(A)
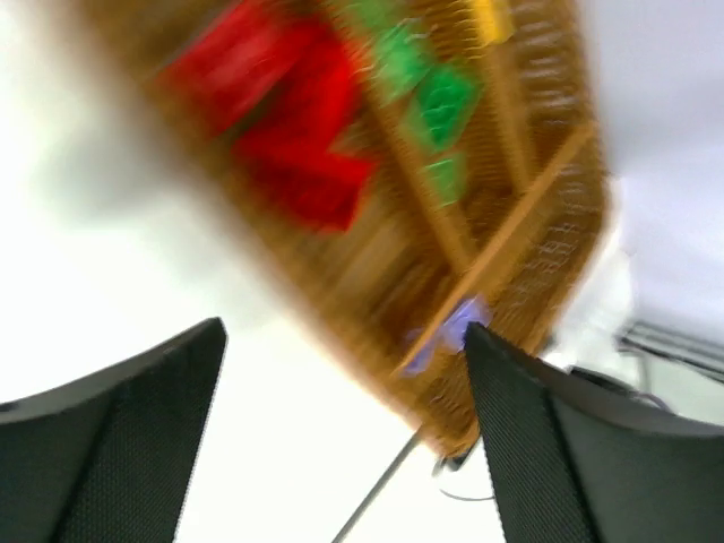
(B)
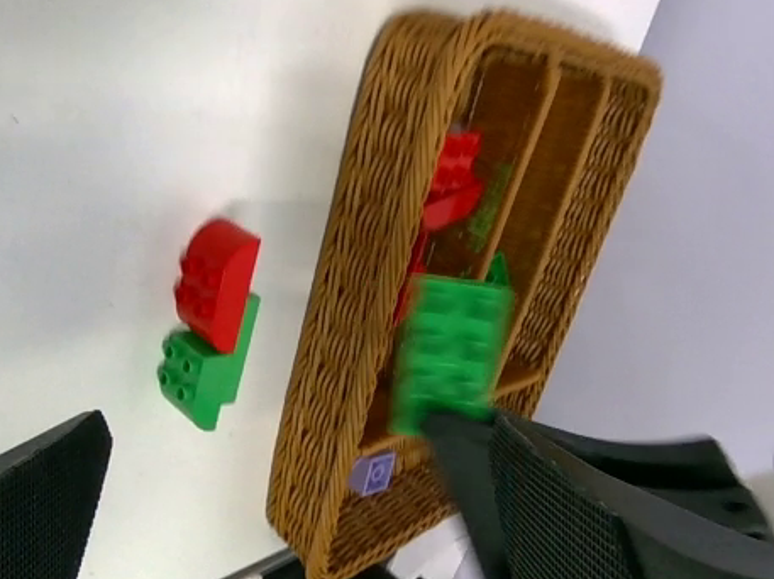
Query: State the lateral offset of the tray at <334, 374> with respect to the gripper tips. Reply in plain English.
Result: Probably 1.1 centimetres right.
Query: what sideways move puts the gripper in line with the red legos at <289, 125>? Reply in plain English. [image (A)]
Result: Roughly 3.2 centimetres left.
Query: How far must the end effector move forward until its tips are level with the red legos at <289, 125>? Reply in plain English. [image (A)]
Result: 12.0 centimetres along the approach axis.
